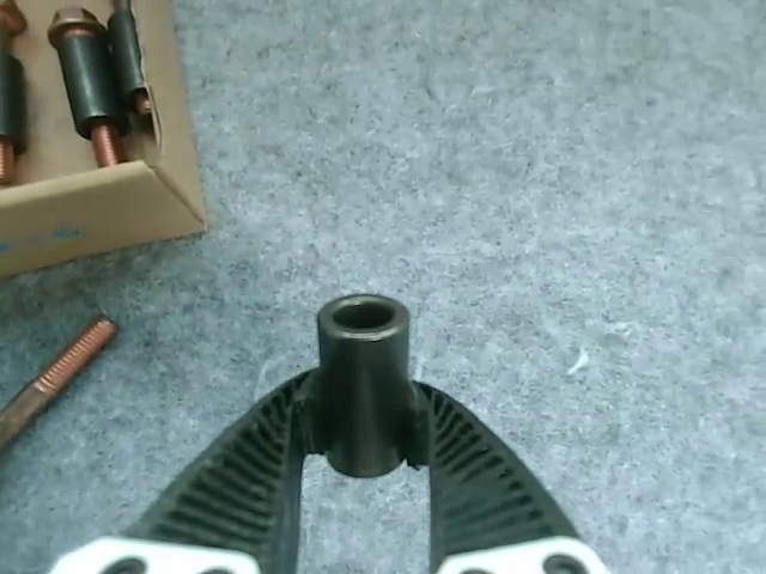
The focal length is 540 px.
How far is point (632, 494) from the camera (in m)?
0.186
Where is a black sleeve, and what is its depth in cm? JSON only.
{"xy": [363, 346], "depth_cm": 10.2}
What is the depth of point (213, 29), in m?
0.219
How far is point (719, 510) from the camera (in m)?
0.186
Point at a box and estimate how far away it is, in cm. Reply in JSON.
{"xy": [84, 221], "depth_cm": 16.8}
